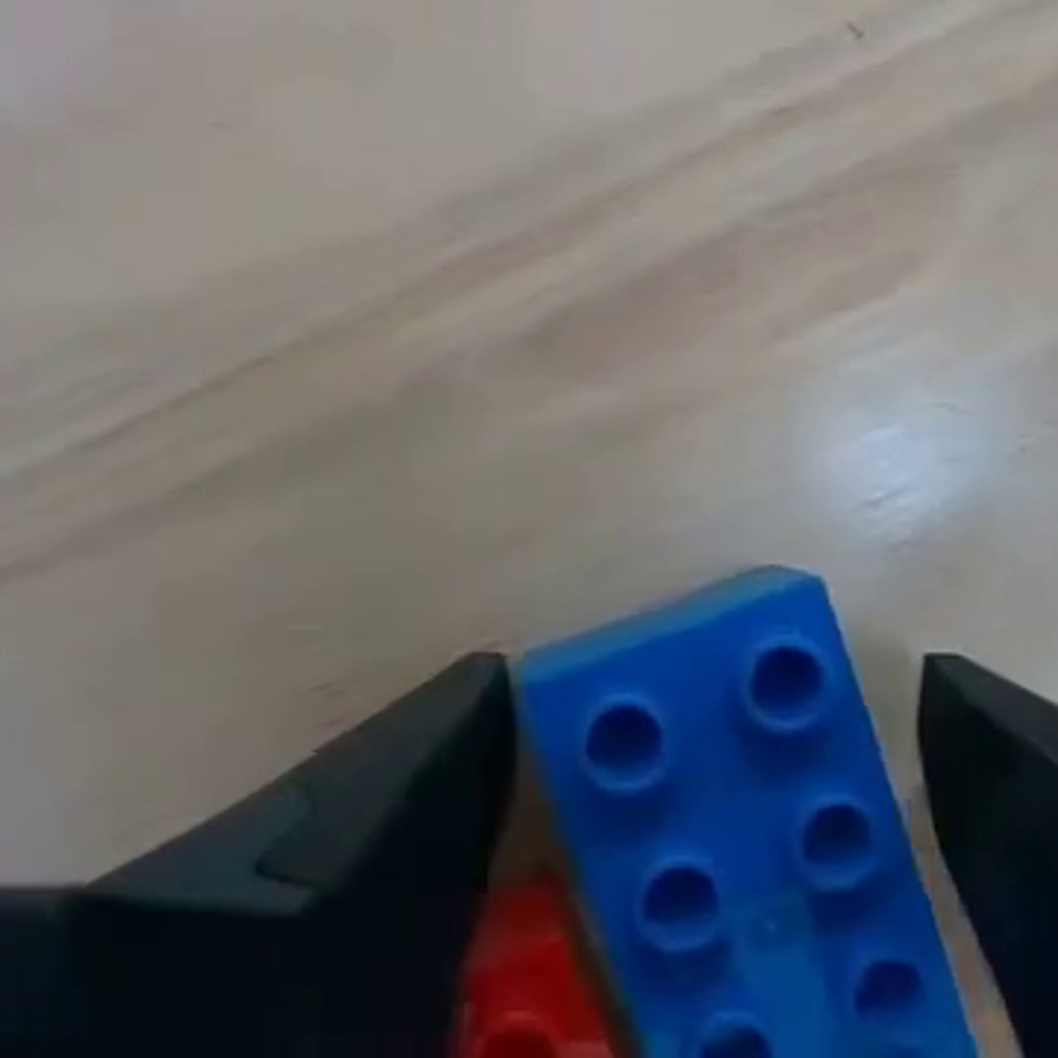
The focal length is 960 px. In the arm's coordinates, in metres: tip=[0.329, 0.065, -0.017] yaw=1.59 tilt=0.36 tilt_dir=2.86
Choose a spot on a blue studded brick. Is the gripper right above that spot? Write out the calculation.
Blue studded brick: pixel (747, 839)
Going straight down, the gripper lands at: (722, 703)
Error right in the image ≈ -0.002 m
Error up in the image ≈ -0.008 m
Image right, in the arm's axes = (cos(yaw), sin(yaw)) = (cos(1.59), sin(1.59)) = (-0.019, 1.000)
Image up, in the arm's axes = (-sin(yaw), cos(yaw)) = (-1.000, -0.019)
Move = error right × image right + error up × image up = -0.002 × (-0.019, 1.000) + (-0.008) × (-1.000, -0.019) = (0.008, -0.002) m
Target = tip + move = (0.329, 0.065) + (0.008, -0.002) = (0.337, 0.063) m
Distance to move = √(0.008² + (-0.002)²) = 0.008 m
Lined up (within 0.02 m)? 0.008 < 0.02, so yes
